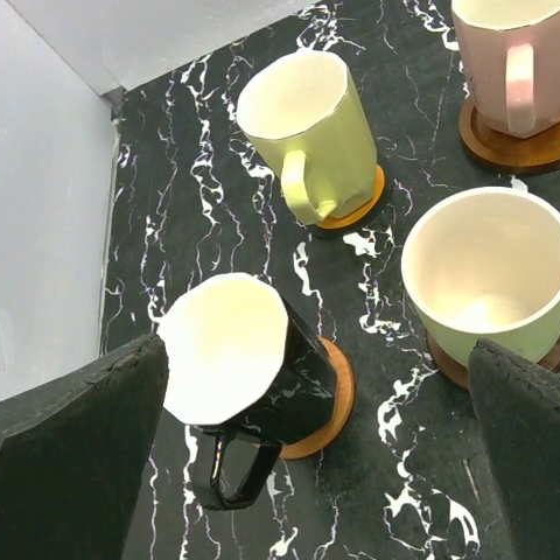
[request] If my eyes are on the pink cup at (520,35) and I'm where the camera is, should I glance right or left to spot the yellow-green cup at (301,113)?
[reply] Left
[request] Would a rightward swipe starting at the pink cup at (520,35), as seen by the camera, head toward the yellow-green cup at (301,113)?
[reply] No
